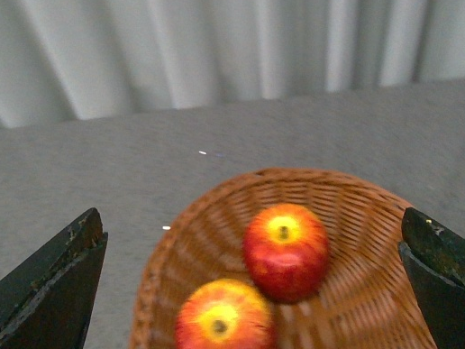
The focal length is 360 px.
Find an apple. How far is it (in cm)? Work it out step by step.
Location: (286, 241)
Edge pixels: (267, 208), (307, 296)
Span in pixels = sqrt((307 - 267)^2 + (296 - 208)^2) = 97 px
Physical span: about 7.2 cm
Distance = focal length * physical span / span in pixels = 360 * 7.2 / 97 = 26.7 cm
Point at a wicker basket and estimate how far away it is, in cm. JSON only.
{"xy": [363, 307], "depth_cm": 28.7}
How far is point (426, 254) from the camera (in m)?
0.084
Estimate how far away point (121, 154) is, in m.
0.505
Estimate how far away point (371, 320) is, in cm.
27.8
